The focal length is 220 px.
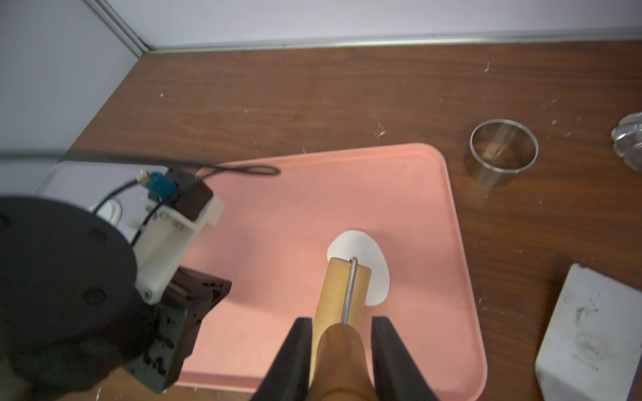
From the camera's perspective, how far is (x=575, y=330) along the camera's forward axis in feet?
0.69

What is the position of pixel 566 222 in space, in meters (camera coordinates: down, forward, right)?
(0.018, 0.261, 0.273)

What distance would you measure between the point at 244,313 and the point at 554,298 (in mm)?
339

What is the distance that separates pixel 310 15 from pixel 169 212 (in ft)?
1.50

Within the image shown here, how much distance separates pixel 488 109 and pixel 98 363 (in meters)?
0.50

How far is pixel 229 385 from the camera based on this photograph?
9.50 inches

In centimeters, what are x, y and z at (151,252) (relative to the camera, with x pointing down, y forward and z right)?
(3.4, 17.2, -13.8)

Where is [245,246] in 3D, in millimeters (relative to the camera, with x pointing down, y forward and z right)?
(55, 312, -120)

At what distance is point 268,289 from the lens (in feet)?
0.92

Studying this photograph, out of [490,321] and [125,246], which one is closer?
[125,246]

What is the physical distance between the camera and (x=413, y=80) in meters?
0.40

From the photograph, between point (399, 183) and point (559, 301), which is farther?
point (399, 183)

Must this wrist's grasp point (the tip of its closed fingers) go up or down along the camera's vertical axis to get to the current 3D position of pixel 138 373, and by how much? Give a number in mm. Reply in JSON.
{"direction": "down", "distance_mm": 64}

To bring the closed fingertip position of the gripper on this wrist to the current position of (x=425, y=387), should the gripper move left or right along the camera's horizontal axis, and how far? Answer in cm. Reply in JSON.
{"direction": "right", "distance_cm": 2.1}

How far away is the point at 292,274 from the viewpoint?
28.5 centimetres

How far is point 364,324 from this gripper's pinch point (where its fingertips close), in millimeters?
173

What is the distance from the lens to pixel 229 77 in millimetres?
505

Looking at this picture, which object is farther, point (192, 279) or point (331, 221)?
point (331, 221)

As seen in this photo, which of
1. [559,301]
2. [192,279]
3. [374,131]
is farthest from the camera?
[374,131]

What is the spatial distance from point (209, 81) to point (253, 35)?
14.0 cm

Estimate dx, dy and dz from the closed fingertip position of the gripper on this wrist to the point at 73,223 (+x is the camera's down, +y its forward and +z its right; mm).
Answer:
(-43, 3, -114)

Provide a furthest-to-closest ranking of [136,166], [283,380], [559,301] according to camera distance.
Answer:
[136,166]
[559,301]
[283,380]

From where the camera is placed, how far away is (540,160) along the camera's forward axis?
29.9cm

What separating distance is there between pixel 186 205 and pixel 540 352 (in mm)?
344

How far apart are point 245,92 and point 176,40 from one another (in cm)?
29.2

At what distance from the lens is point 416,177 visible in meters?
0.32

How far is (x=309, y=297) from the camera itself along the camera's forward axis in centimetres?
26.9
